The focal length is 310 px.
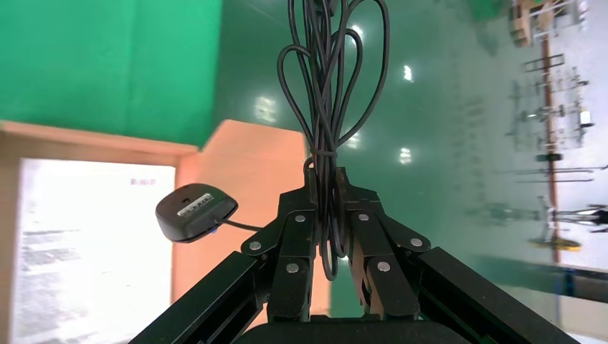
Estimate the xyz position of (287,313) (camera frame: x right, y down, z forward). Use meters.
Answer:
(-0.004, 0.033, 0.074)

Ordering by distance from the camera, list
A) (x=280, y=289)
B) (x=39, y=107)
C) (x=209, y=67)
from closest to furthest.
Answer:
(x=280, y=289) < (x=39, y=107) < (x=209, y=67)

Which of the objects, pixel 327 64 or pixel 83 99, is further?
pixel 83 99

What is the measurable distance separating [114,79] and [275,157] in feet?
0.713

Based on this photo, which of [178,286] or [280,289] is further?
[178,286]

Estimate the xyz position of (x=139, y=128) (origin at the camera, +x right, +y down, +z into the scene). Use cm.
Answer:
(-20.3, -5.7, 37.8)

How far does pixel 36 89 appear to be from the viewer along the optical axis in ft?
1.020

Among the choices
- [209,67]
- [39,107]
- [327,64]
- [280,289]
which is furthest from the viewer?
[209,67]

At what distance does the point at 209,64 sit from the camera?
0.450 m

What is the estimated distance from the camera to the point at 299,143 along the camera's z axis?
0.476 meters

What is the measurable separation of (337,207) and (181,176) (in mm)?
319

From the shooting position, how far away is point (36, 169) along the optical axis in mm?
307

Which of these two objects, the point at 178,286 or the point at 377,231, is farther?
the point at 178,286

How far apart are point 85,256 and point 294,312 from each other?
13.90 inches

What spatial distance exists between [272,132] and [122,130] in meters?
0.186

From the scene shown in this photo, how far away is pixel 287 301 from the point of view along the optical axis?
0.078 meters

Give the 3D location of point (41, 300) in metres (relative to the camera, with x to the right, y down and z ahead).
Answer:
(-0.262, 0.124, 0.306)

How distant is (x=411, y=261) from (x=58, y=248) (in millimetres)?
364

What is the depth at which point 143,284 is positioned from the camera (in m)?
0.373

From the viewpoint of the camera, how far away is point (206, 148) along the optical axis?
0.387 meters

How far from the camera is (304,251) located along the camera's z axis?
0.096m

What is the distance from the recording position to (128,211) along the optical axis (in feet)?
1.198

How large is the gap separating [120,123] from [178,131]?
0.227 ft
